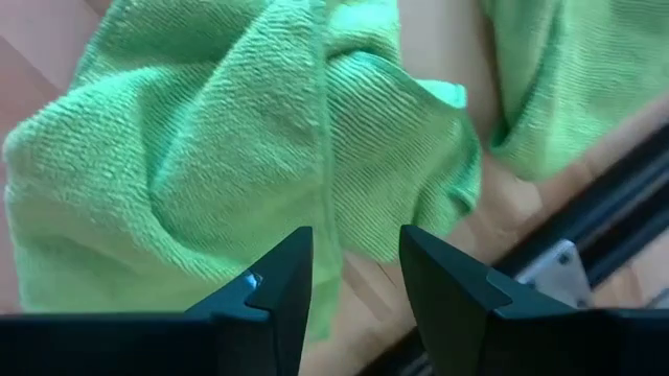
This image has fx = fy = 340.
(1) Is the camera more than 300 mm away from the loose green towel at 209,157? Answer yes or no.
Solution: No
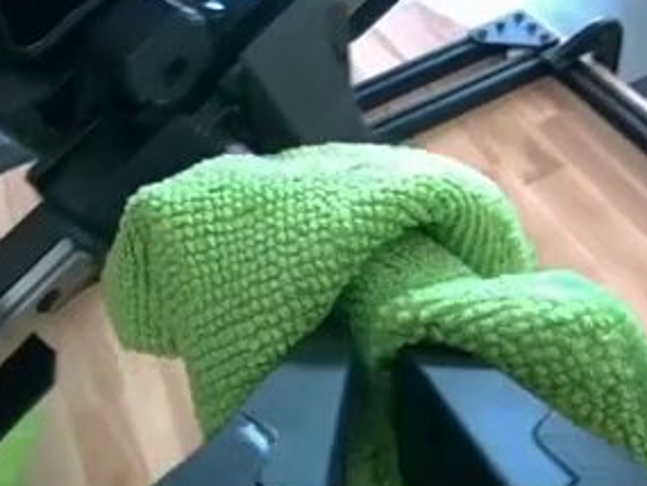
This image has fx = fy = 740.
(2) Is the camera more than 1000 mm away from the surface at 380,42? Answer yes or no.
Solution: No
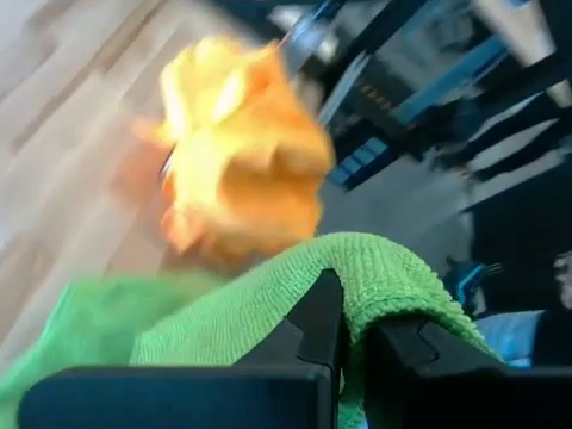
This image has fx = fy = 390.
(3) Is the camera more than 60 mm away from the surface at 561,378? Answer yes or no.
Solution: No
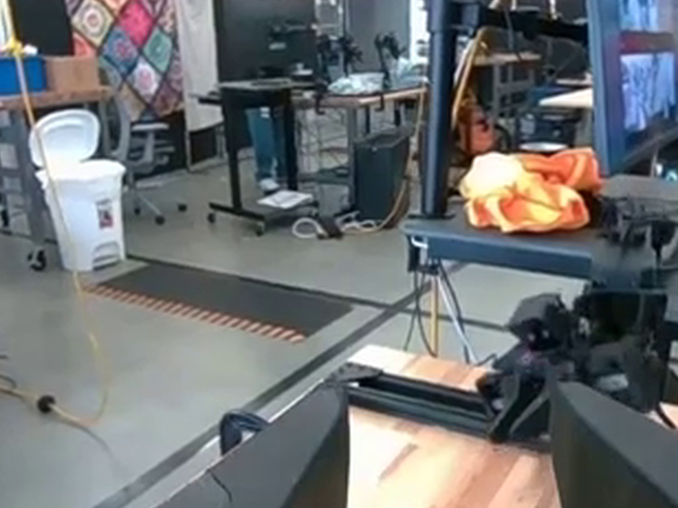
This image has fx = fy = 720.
(4) Is the camera more than 6600 mm away from the surface at 353,346? Answer yes or no.
Solution: No
